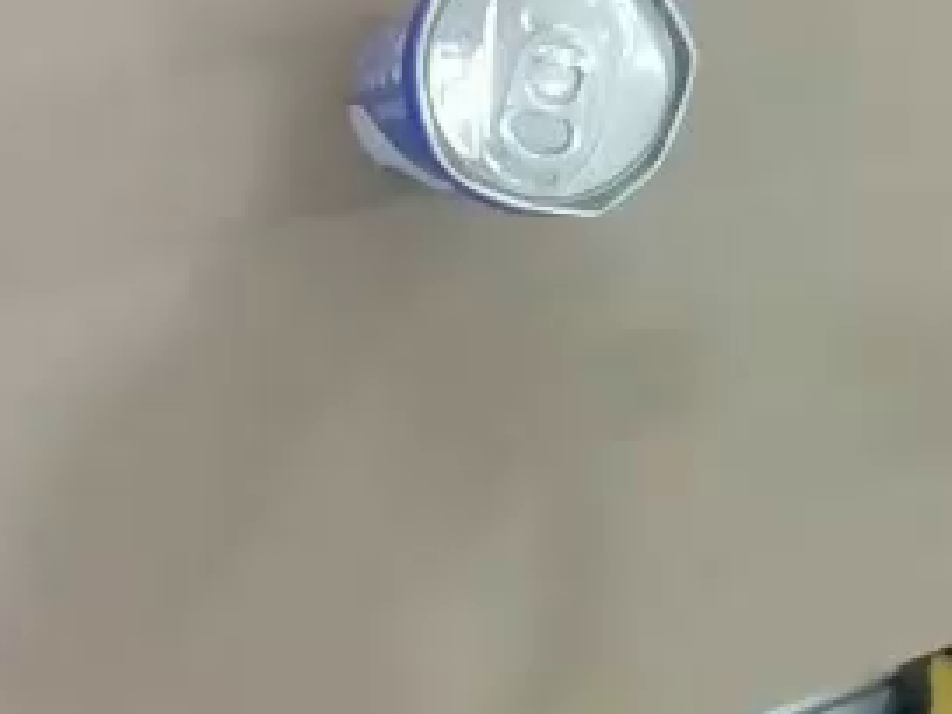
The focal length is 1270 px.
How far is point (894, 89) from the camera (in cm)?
37.3
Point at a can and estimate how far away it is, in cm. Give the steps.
Pixel: (530, 89)
Edges: (398, 21), (681, 115)
Size in the image = √((681 - 398)² + (115 - 21)²) = 298 px
Physical size ≈ 5.4 cm
Distance from the camera = focal length · physical size / size in the image = 1270 · 5.4 / 298 = 23.0 cm
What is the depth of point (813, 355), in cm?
38.8
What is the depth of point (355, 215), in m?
0.340
